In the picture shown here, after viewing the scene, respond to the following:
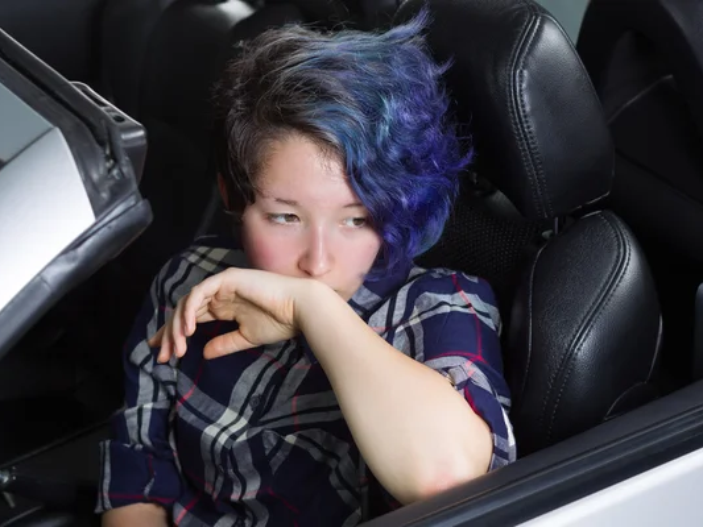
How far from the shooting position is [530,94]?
1.25m

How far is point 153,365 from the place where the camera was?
145cm

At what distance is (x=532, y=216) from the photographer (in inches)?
51.1

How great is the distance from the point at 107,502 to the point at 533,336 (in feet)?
2.00

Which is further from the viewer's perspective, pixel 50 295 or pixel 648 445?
pixel 648 445

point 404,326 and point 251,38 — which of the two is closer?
point 404,326

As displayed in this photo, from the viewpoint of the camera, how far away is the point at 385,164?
49.3 inches

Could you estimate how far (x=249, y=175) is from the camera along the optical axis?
1.27m

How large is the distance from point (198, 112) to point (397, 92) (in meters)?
0.60

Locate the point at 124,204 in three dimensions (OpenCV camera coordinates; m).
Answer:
(-0.18, -0.05, 0.82)

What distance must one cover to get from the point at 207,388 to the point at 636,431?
1.90ft

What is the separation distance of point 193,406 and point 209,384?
0.13 feet

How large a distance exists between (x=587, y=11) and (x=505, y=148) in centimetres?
62

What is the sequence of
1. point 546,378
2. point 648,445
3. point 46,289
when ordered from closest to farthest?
point 46,289, point 648,445, point 546,378

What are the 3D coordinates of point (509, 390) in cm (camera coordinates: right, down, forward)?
(19, 16, 130)

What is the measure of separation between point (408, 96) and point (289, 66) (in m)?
0.15

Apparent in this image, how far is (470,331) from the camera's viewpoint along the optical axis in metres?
1.26

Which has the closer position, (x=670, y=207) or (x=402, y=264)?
(x=402, y=264)

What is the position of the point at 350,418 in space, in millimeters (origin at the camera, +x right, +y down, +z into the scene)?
(-1, 167, 1141)

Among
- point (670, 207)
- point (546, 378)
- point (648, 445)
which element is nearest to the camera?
point (648, 445)

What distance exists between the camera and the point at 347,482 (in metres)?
1.30

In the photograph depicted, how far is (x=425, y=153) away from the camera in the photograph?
1301 mm

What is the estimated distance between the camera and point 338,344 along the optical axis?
3.80 feet
